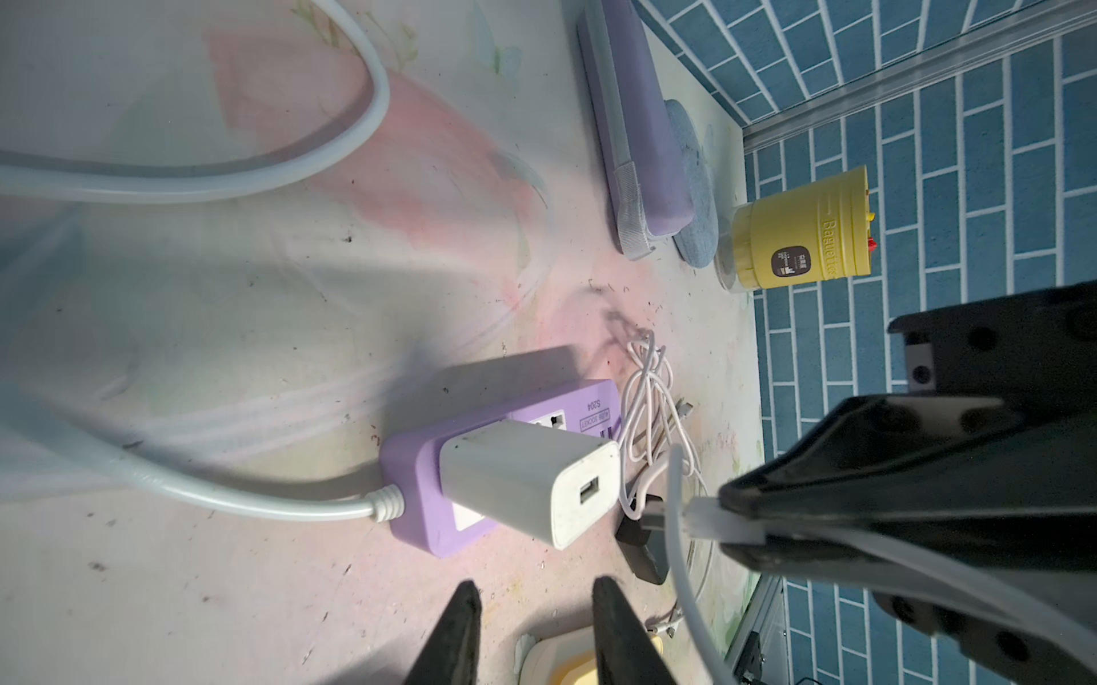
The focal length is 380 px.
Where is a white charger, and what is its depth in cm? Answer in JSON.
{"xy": [535, 476], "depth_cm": 13.1}
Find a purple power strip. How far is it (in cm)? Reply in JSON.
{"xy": [588, 401], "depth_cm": 23.8}
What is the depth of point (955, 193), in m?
0.526
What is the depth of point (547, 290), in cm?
25.8
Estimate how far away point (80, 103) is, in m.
0.111
